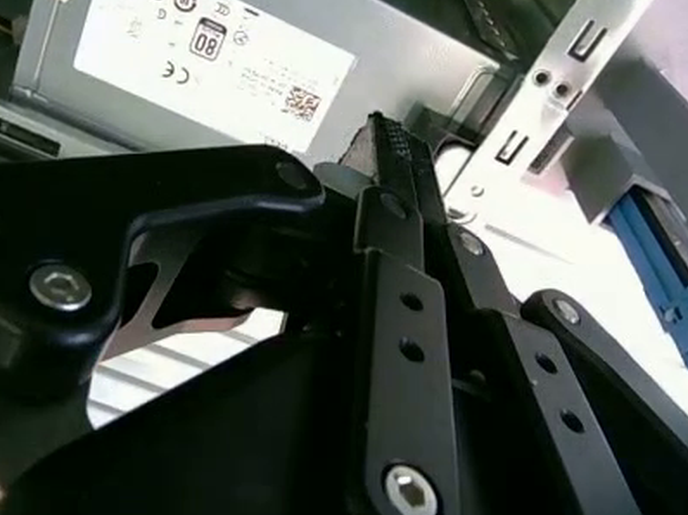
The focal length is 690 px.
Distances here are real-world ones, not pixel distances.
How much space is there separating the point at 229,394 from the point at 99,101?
16.4 centimetres

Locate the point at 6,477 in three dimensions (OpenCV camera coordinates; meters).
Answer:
(-0.032, 0.021, 0.066)

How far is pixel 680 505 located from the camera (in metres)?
0.09

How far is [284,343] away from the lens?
0.09m

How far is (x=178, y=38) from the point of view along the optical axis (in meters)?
0.20

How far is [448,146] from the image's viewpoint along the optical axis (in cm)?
20.8

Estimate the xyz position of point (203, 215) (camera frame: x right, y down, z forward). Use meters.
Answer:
(-0.020, -0.006, 0.096)

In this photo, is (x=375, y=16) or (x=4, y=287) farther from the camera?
(x=375, y=16)

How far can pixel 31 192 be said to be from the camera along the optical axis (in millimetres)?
84

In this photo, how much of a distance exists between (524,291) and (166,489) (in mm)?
414

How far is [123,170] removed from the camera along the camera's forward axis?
0.313ft

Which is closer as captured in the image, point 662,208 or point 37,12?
point 37,12

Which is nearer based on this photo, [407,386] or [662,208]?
[407,386]

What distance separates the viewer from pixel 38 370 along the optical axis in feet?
0.23

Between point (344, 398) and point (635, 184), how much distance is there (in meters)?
0.33

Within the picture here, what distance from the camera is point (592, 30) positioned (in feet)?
0.60

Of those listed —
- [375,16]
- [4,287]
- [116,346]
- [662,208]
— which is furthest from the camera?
[662,208]

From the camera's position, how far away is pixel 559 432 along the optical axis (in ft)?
0.27

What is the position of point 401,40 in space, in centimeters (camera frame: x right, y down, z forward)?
(1.7, -6.5, 19.9)

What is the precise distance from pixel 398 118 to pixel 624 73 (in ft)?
0.67

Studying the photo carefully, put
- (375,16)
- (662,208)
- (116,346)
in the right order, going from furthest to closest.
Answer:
(662,208) → (375,16) → (116,346)

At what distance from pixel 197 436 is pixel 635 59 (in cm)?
35.2

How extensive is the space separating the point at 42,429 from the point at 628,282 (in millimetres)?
435
